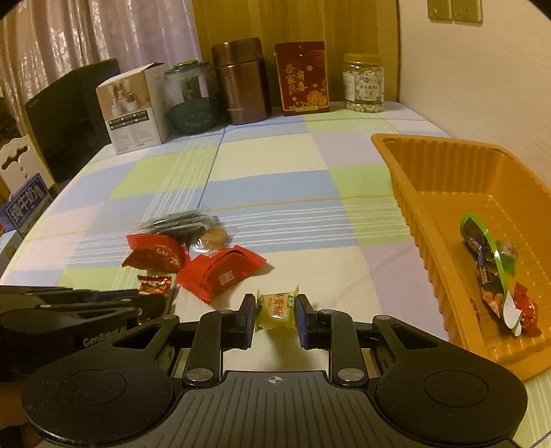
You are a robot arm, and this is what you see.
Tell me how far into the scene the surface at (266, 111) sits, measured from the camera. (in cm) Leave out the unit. 52.5
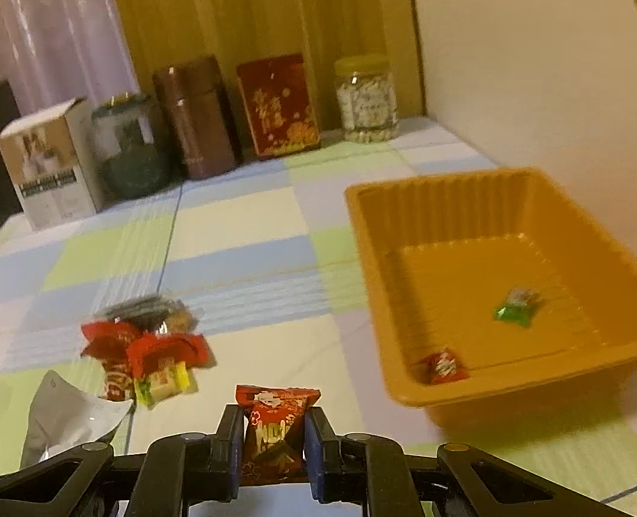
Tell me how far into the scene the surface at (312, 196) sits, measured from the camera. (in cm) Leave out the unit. 58.9
